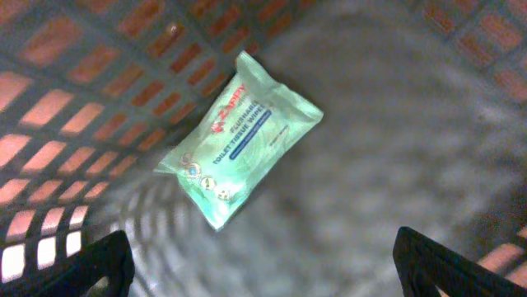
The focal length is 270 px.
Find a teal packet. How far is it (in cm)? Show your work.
Position in the image: (260, 116)
Opposite edges: (185, 190), (282, 84)
Apparent span = sqrt((282 - 185)**2 + (190 - 84)**2) = 144 px
Actual span ~ 12.2 cm
Distance = focal length * actual span / apparent span = 270 * 12.2 / 144 = 22.9 cm
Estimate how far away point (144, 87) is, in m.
0.18
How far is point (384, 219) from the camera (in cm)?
21.4
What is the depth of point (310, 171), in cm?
22.8
